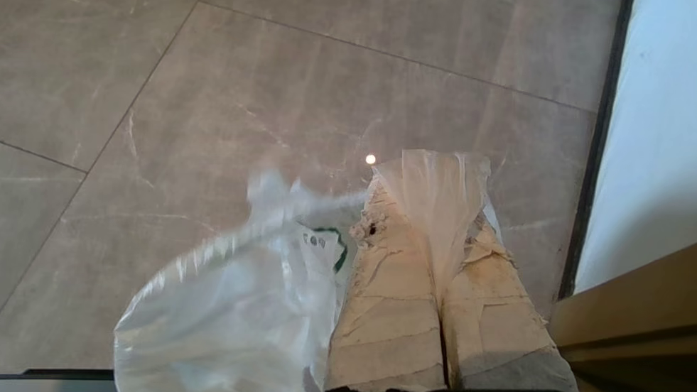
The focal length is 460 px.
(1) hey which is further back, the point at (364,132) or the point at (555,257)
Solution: The point at (364,132).
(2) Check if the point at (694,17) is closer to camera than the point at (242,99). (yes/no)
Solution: Yes.
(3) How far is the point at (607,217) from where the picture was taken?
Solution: About 62.9 cm.
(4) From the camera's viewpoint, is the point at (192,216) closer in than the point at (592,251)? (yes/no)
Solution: No.
